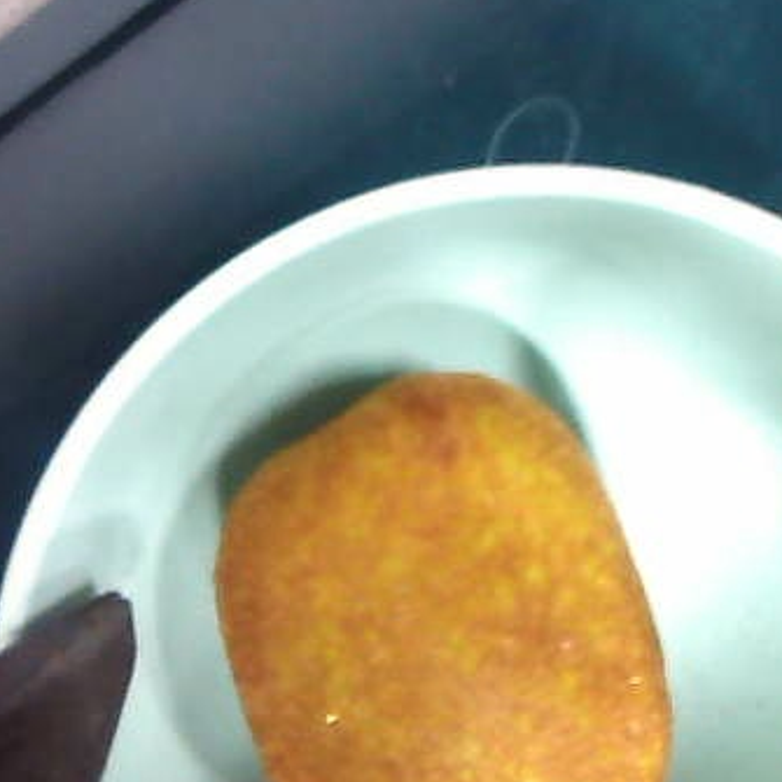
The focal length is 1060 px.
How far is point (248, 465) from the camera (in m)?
0.151
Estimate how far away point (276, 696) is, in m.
0.131
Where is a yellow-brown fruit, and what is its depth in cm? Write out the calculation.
Location: (447, 647)
Opposite edges: (246, 713), (640, 582)
Size in the image = sqrt((640 - 246)^2 + (713 - 582)^2) = 415 px
Real size ≈ 5.3 cm
Depth = focal length * real size / size in the image = 1060 * 5.3 / 415 = 13.5 cm
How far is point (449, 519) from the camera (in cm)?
13.2
